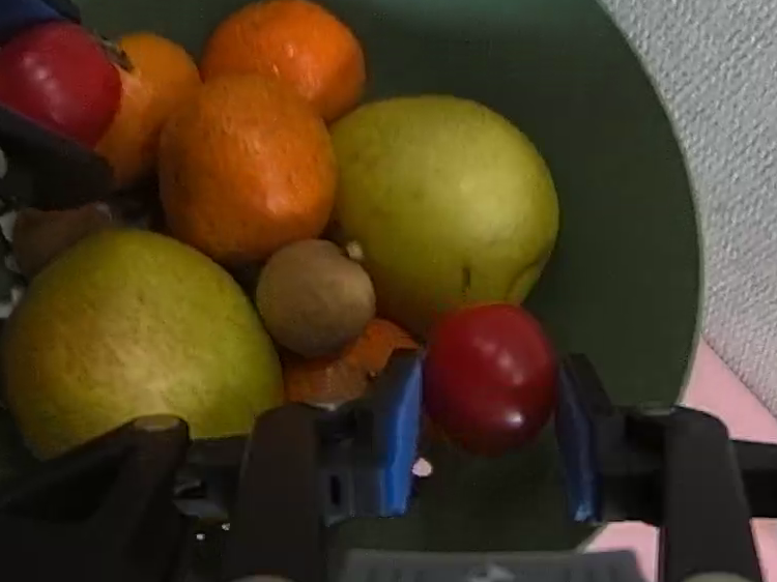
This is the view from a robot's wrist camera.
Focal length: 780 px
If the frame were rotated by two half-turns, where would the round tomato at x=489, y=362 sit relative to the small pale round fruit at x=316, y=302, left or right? right
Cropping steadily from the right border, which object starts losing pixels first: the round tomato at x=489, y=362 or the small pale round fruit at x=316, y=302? the round tomato
